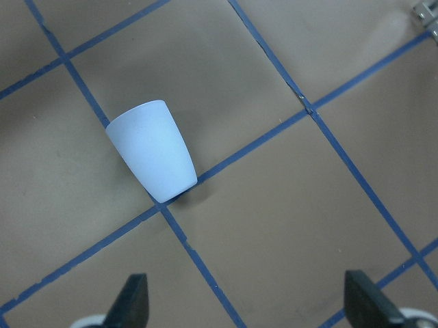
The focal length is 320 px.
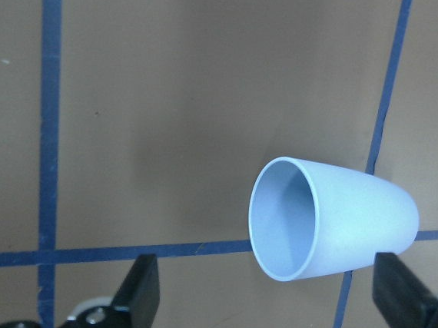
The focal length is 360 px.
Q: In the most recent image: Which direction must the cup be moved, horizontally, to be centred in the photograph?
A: Left.
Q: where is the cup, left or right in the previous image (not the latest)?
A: Left.
